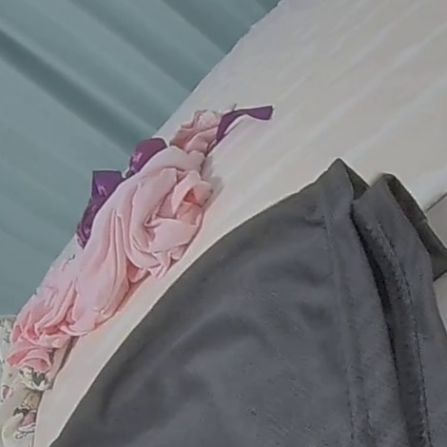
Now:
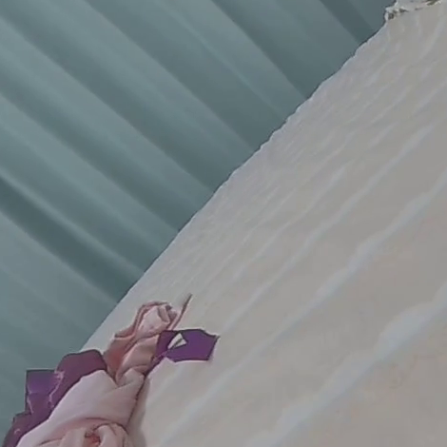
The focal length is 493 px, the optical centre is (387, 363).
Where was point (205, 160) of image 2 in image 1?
[216, 21]
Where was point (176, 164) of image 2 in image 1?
[189, 25]
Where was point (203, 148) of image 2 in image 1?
[214, 10]
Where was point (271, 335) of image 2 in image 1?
[321, 87]
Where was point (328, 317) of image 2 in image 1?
[362, 65]
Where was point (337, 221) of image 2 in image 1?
[364, 24]
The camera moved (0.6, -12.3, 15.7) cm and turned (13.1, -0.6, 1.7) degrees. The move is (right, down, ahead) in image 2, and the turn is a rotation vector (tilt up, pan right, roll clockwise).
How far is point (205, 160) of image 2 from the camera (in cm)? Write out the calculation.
In image 1: (216, 21)
Lens distortion: too large to triangulate
Depth ≈ 133.6 cm
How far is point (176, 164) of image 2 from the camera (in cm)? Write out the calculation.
In image 1: (189, 25)
Lens distortion: too large to triangulate
Depth ≈ 132.7 cm
